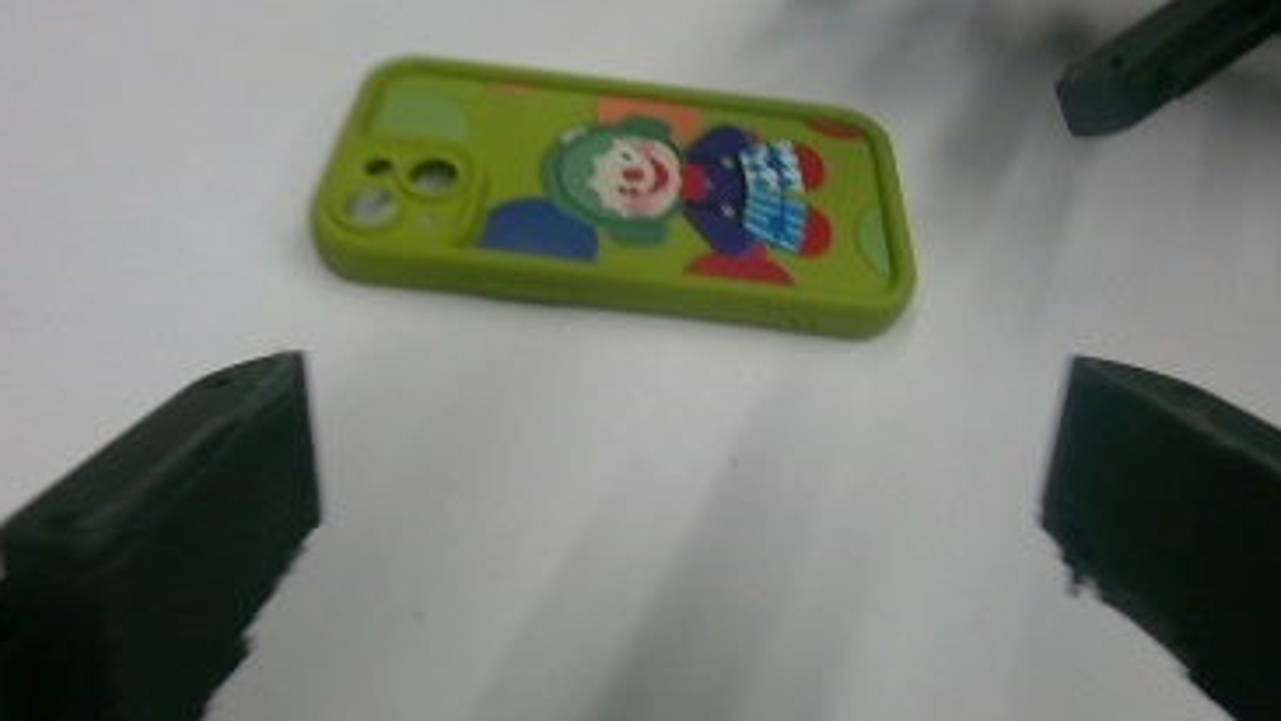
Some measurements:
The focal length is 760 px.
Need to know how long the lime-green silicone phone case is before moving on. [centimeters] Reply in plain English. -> Estimated 15.0 centimeters.
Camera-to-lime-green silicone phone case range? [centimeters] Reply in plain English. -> It's 19.8 centimeters away.
